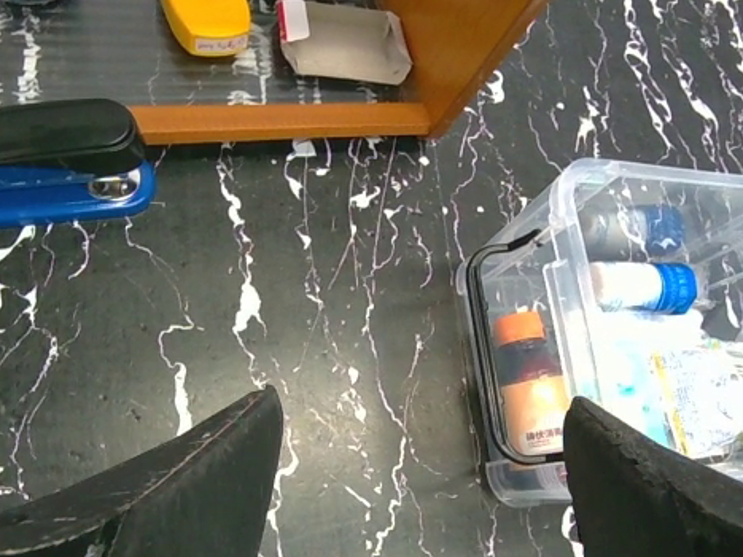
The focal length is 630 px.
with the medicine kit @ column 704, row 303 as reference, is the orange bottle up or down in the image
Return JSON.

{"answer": "down"}

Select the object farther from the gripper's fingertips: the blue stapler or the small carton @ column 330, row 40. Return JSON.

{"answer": "small carton"}

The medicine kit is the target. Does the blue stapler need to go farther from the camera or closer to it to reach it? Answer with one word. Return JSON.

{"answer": "farther"}

